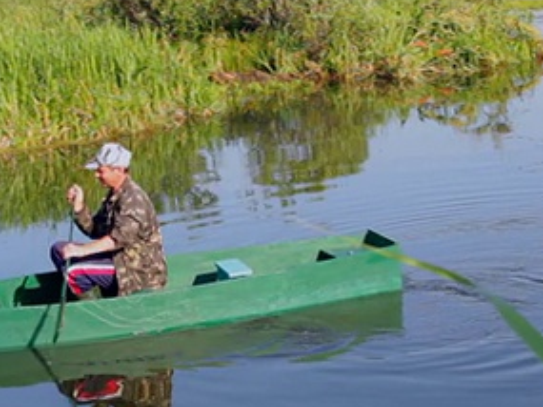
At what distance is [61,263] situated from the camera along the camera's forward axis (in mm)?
9377

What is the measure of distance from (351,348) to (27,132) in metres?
9.11

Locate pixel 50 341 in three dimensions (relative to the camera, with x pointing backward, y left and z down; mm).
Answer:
(-9169, 1488, 929)

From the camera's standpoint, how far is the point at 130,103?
18.6m

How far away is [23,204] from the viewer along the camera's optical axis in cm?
1465

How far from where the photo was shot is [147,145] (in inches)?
697

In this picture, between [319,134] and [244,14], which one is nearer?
[319,134]

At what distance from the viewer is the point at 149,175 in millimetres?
15729

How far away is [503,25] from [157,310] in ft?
54.4

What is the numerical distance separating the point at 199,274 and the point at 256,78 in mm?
12278

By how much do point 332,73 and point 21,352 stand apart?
14.2 m

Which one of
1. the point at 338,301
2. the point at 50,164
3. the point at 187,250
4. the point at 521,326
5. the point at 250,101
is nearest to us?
the point at 521,326

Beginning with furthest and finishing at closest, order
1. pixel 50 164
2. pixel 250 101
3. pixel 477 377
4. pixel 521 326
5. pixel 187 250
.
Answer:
pixel 250 101 > pixel 50 164 > pixel 187 250 > pixel 477 377 > pixel 521 326

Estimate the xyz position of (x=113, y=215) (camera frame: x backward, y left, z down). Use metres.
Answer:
(-9.15, 1.07, 0.08)

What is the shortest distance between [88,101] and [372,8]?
6.78m

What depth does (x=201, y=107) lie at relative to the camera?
19692 millimetres

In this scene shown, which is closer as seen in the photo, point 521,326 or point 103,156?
point 521,326

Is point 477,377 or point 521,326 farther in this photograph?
point 477,377

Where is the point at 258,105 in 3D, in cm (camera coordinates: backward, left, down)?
(-2108, 21, -153)

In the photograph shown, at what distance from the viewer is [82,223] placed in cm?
940

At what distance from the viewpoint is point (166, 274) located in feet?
31.8

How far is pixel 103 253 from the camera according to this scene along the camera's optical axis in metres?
9.52

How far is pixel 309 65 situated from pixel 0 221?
969 cm
